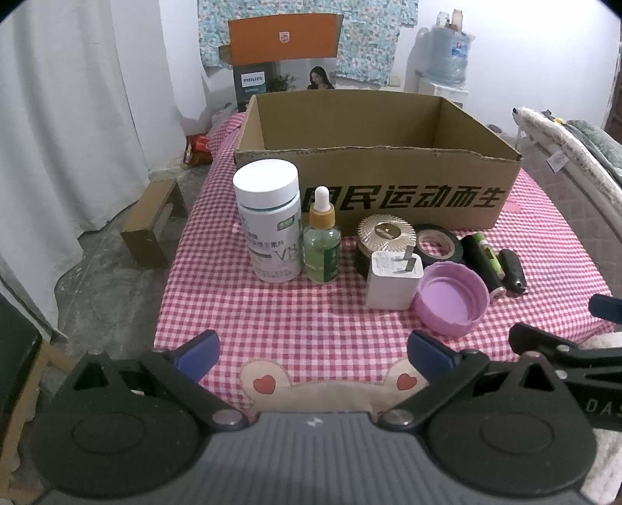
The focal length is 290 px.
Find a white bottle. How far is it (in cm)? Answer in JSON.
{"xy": [270, 225], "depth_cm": 21.7}
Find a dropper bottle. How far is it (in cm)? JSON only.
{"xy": [321, 249], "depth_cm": 23.6}
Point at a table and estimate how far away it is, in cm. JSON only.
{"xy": [240, 311], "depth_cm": 25.0}
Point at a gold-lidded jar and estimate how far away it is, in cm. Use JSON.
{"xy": [385, 236], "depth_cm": 25.2}
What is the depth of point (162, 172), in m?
1.31
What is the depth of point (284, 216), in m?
0.22
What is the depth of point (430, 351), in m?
0.11
